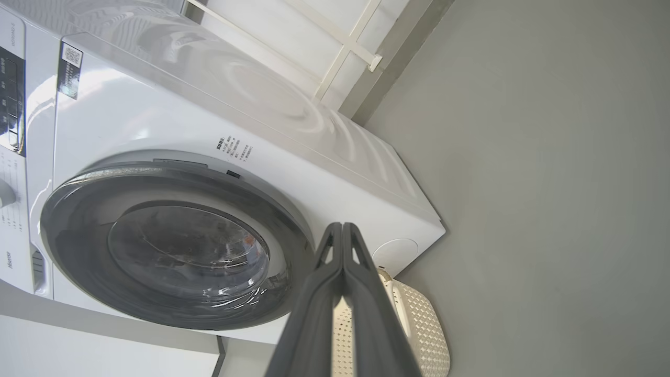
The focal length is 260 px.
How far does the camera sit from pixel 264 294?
1.739ft

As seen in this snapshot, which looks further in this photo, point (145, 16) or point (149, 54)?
point (145, 16)

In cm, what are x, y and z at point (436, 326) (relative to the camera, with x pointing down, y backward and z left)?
(23.4, -42.5, -17.1)

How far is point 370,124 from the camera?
3.634 feet

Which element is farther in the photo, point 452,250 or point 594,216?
point 452,250

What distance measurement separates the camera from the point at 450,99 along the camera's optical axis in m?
0.703

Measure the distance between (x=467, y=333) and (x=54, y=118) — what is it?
0.679 meters

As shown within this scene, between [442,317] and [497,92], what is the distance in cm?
49.1

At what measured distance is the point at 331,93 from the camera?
45.65 inches

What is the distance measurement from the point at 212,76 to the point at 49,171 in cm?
27.2

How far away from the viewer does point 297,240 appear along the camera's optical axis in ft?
1.349

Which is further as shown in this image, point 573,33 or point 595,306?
point 573,33

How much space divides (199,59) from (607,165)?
2.078ft

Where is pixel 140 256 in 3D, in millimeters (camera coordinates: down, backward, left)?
(134, -483, 374)

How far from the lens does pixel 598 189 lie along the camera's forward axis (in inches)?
13.18

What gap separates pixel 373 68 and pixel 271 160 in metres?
0.844

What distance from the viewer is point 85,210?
0.353 m

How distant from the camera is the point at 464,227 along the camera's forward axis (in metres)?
0.502

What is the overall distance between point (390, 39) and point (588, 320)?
1103 millimetres

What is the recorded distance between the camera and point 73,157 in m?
0.343

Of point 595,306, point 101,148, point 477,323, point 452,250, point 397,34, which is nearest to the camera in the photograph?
point 595,306

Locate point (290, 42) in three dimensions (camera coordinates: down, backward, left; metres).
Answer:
(-0.586, -1.021, 0.178)

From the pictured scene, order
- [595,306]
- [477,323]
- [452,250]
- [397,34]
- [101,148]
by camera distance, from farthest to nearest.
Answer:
[397,34] → [452,250] → [477,323] → [101,148] → [595,306]
